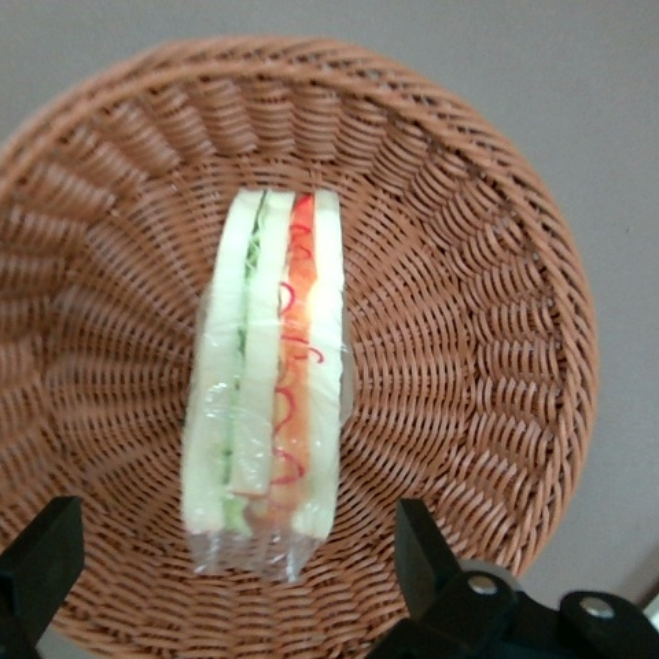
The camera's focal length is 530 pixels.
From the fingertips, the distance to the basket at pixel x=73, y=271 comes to 15.8 cm.
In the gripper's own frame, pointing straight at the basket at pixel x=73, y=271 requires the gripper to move up.
